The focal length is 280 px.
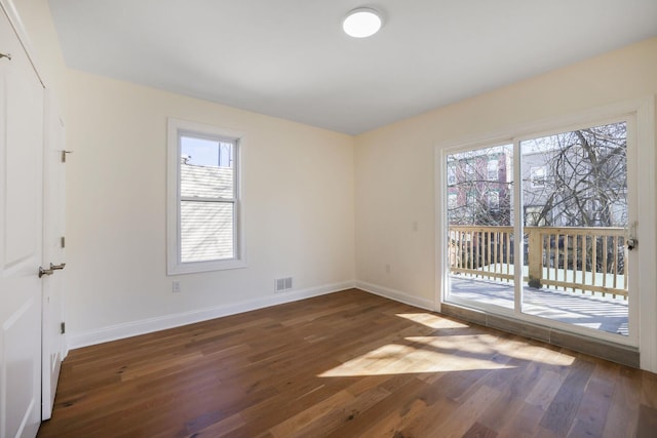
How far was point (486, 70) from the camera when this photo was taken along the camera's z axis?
8.63 ft

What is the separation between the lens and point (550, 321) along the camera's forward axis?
2.74 metres

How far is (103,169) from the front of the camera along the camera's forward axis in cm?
274

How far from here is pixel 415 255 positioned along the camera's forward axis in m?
3.88

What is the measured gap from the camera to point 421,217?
3.79 meters

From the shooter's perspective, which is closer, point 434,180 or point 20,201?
point 20,201

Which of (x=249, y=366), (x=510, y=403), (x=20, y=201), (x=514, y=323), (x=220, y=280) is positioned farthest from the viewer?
(x=220, y=280)

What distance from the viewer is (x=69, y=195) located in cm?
257

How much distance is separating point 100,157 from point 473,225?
4.15 meters

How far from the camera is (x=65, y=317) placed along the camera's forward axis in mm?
2486

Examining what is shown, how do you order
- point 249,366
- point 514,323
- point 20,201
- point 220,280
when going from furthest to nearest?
point 220,280 > point 514,323 > point 249,366 > point 20,201

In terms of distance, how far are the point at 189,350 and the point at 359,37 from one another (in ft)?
9.99

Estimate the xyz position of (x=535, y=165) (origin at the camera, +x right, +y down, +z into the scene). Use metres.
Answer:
(2.15, -0.55, 2.90)

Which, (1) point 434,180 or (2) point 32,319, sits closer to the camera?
(2) point 32,319

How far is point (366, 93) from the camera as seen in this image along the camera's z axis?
3150 millimetres

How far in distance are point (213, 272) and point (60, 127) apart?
6.39ft

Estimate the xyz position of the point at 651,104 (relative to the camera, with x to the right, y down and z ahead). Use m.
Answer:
(2.52, -0.90, 2.19)

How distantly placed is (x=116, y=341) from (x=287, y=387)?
6.32 feet

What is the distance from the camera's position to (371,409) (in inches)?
69.7

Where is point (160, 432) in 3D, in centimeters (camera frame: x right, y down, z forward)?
(-96, 122, 159)

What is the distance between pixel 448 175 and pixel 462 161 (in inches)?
9.3

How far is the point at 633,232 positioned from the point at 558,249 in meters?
0.55

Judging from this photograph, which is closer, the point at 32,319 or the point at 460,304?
the point at 32,319
